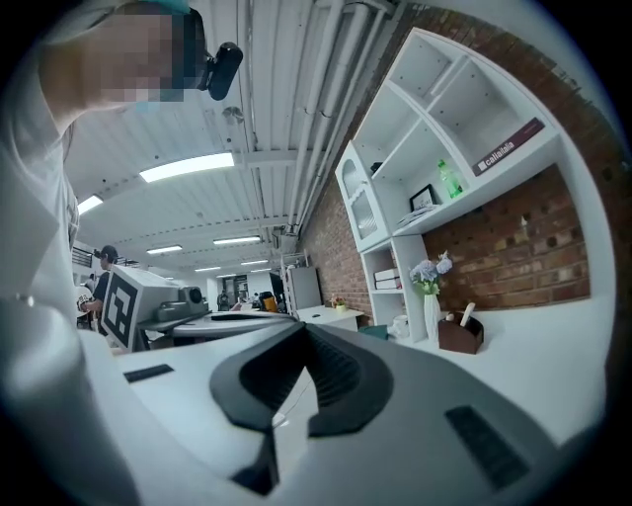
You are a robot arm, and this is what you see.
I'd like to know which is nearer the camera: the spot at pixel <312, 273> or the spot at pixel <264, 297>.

the spot at pixel <312, 273>

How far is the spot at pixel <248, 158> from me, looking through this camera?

1.66 metres

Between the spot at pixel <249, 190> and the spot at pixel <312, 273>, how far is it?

1.95 metres

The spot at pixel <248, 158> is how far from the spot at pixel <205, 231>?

2.37 metres

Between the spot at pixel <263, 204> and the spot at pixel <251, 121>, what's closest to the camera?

the spot at pixel <251, 121>

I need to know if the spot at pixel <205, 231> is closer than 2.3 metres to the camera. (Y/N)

N

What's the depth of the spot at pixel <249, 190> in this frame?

2.46 metres

